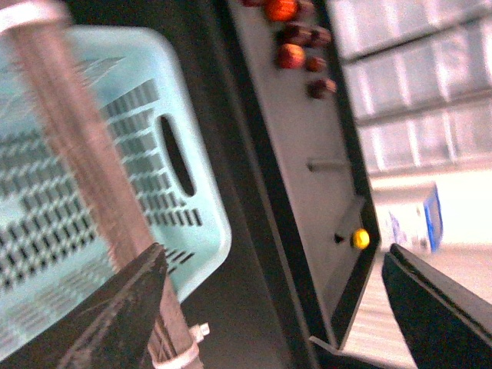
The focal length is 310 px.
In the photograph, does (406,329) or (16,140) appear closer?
(406,329)

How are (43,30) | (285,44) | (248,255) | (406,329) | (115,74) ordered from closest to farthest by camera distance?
(406,329), (43,30), (115,74), (248,255), (285,44)

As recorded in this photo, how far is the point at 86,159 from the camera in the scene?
0.522 feet

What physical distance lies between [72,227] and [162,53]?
259 mm

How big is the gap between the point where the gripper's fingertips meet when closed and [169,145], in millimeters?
328

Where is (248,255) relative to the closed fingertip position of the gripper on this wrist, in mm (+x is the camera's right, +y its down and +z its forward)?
(-2, 139, 628)

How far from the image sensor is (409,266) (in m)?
0.086

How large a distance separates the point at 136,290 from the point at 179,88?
329 millimetres

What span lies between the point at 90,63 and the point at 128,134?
0.389 feet

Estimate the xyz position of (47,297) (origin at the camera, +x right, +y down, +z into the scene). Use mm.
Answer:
(-235, 129, 361)

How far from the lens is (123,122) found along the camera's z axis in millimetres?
410

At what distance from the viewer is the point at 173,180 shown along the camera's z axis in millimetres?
408

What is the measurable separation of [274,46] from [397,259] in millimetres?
1010

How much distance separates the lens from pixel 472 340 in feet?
0.215

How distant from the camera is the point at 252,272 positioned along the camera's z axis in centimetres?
73.5

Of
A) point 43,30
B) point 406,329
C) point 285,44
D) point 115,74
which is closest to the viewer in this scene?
point 406,329

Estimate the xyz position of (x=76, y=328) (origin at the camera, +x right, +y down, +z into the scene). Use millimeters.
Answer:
(-35, 29, 63)

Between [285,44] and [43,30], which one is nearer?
[43,30]

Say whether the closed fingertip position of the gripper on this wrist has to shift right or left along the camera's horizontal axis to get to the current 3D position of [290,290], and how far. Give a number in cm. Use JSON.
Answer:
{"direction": "right", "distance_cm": 10.0}

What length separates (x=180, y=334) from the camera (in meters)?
0.194

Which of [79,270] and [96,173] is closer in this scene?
[96,173]

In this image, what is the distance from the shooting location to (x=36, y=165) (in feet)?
1.281

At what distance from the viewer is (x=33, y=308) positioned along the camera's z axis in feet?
1.123

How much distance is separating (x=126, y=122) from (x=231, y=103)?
0.288 meters

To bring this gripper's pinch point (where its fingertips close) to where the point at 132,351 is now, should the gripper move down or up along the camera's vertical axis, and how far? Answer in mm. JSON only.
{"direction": "down", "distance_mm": 20}

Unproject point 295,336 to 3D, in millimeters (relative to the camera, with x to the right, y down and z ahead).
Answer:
(127, 374, 771)

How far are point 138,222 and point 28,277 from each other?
29.4 cm
